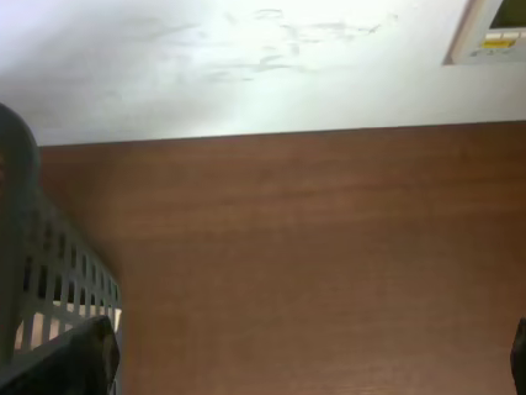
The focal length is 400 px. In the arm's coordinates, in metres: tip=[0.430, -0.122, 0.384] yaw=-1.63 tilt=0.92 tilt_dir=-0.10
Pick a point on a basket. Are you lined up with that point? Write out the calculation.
Basket: pixel (52, 288)
Spot straight below the gripper: (298, 389)
Error right in the image: about -0.178 m
Error up in the image: about 0.057 m
Image right, in the arm's axes = (cos(yaw), sin(yaw)) = (cos(-1.63), sin(-1.63)) = (-0.059, -0.998)
Image up, in the arm's axes = (-sin(yaw), cos(yaw)) = (0.998, -0.059)
Move = error right * image right + error up * image up = -0.178 * (-0.059, -0.998) + 0.057 * (0.998, -0.059) = (0.067, 0.174) m
Target = tip + move = (0.430, -0.122) + (0.067, 0.174) = (0.497, 0.052) m
Distance to move = sqrt(0.067^2 + 0.174^2) = 0.186 m
Lined up (within 0.02 m)? 0.186 >= 0.02, so no
